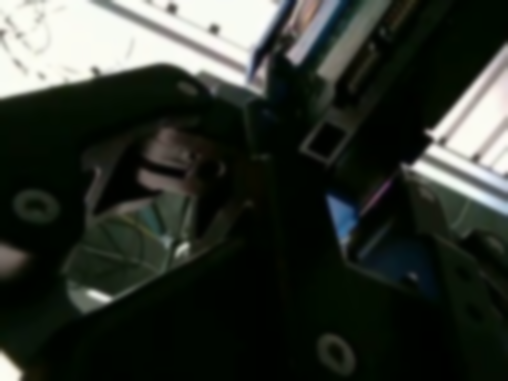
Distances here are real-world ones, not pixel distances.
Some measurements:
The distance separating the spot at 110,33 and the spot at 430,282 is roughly 54.6 inches.
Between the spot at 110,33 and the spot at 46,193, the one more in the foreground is the spot at 46,193.
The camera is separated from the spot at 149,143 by 4.2 inches.
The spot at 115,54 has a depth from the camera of 54.2 inches.
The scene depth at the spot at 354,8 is 4.9 inches.
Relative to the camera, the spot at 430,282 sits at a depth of 3.8 inches.
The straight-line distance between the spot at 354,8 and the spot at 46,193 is 3.5 inches.
